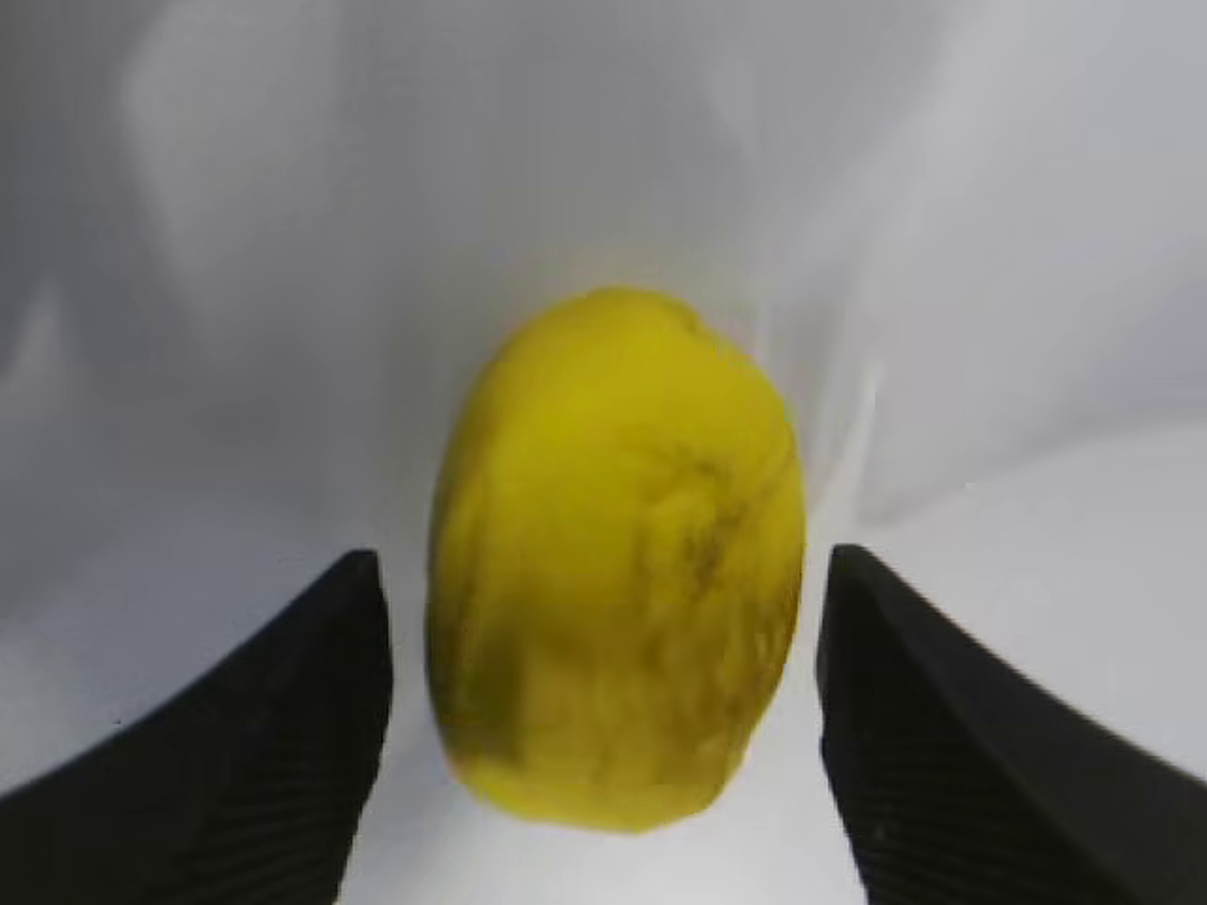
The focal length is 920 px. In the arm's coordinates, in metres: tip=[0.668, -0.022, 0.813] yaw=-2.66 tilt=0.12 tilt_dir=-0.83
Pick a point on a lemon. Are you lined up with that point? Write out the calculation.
Lemon: pixel (613, 555)
Going straight down, the gripper lands at: (598, 611)
Gap right in the image ≈ 0.002 m
Gap up in the image ≈ 0.017 m
Image right, in the arm's axes = (cos(yaw), sin(yaw)) = (cos(-2.66), sin(-2.66)) = (-0.886, -0.463)
Image up, in the arm's axes = (-sin(yaw), cos(yaw)) = (0.463, -0.886)
Move = gap right × image right + gap up × image up = 0.002 × (-0.886, -0.463) + 0.017 × (0.463, -0.886) = (0.006, -0.016) m
New position = tip + move = (0.668, -0.022) + (0.006, -0.016) = (0.674, -0.038) m
Distance to move = √(0.006² + (-0.016)²) = 0.017 m
Lined up (within 0.02 m)? 0.017 < 0.02, so yes
